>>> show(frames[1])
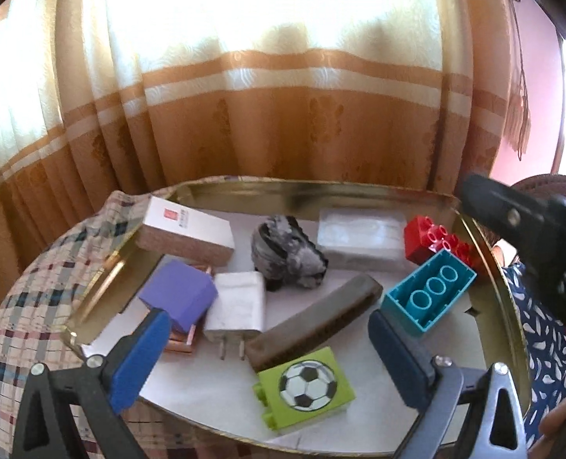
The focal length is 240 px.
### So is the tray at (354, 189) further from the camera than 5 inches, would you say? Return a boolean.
true

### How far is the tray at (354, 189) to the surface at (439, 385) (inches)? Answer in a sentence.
The distance of the tray at (354, 189) from the surface at (439, 385) is about 7.1 inches.

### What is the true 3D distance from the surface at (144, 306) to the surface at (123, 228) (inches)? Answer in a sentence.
Measured in 3D, the distance from the surface at (144, 306) to the surface at (123, 228) is 6.0 inches.

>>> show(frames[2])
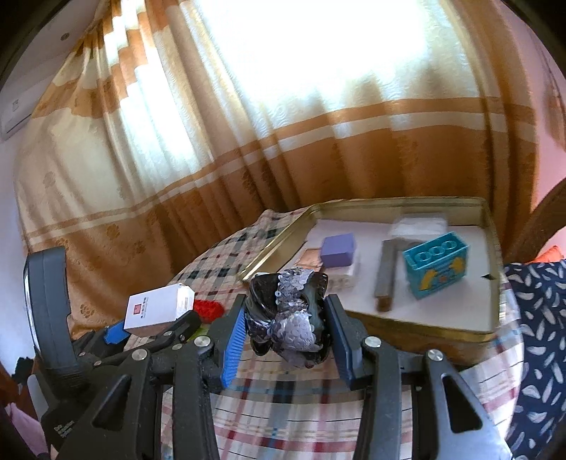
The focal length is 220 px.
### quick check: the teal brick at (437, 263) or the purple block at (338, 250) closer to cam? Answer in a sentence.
Comparing the teal brick at (437, 263) with the purple block at (338, 250), the nearer to the camera is the teal brick.

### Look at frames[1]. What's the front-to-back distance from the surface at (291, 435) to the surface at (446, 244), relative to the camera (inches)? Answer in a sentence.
The extra depth of the surface at (446, 244) over the surface at (291, 435) is 2.0 inches.

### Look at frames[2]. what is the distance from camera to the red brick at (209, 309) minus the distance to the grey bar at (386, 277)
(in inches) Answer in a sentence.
Relative to the grey bar at (386, 277), the red brick at (209, 309) is further back by 3.7 inches.

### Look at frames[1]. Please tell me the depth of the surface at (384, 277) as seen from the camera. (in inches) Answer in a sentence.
From the look of it, the surface at (384, 277) is 6.9 inches from the camera.

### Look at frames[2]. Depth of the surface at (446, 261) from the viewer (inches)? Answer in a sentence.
The camera is separated from the surface at (446, 261) by 6.3 inches.

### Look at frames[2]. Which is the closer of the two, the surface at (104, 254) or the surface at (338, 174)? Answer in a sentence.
Looking at the surface at (104, 254) and the surface at (338, 174), the camera sits closer to the surface at (338, 174).

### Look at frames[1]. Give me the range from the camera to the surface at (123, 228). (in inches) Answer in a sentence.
From the lens, the surface at (123, 228) is about 10.6 inches away.

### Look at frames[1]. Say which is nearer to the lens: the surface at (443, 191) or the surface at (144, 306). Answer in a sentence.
Looking at the surface at (443, 191) and the surface at (144, 306), what sits nearer the lens is the surface at (144, 306).

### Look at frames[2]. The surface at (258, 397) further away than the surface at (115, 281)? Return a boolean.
false

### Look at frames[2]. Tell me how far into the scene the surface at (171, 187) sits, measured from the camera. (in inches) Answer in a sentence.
Along the camera's viewing axis, the surface at (171, 187) is 39.2 inches out.

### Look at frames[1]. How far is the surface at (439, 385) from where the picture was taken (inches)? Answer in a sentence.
The photo places the surface at (439, 385) at a depth of 2.0 inches.

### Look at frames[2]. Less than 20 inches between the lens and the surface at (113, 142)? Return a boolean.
false

